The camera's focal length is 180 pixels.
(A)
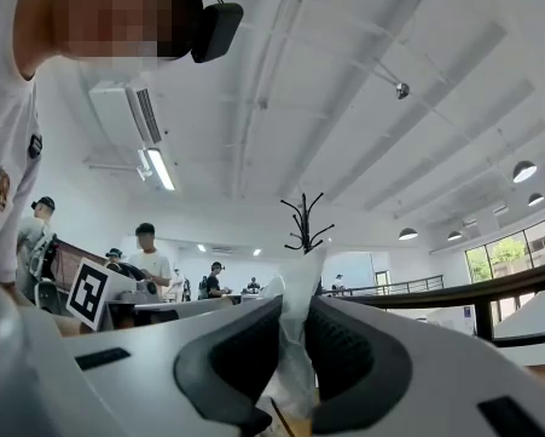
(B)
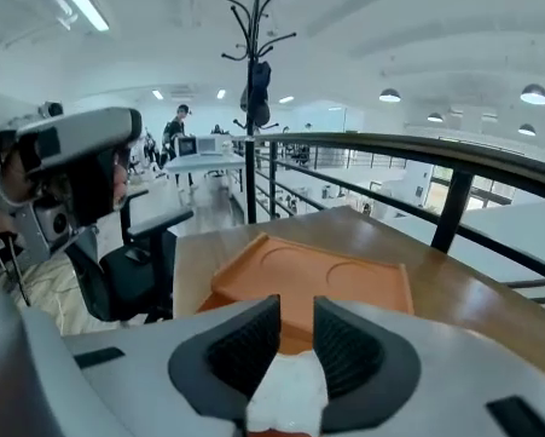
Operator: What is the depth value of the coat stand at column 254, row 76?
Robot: 70 centimetres
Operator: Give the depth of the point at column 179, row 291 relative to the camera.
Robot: 26 centimetres
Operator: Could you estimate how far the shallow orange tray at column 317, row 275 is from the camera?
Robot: 22 centimetres
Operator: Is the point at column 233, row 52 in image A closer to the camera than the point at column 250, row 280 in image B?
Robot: no
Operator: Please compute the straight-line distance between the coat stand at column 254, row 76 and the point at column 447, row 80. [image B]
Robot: 708 centimetres
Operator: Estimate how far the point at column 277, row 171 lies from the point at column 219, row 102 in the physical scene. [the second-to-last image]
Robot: 225 centimetres
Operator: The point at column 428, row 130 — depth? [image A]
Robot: 297 centimetres
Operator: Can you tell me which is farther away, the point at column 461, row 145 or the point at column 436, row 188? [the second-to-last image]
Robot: the point at column 436, row 188
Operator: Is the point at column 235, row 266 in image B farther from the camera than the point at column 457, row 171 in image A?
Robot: no
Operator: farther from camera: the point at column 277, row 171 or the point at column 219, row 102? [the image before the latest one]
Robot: the point at column 277, row 171
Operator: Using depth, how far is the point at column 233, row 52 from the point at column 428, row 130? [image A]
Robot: 419 centimetres
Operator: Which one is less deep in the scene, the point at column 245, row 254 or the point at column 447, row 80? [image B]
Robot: the point at column 245, row 254
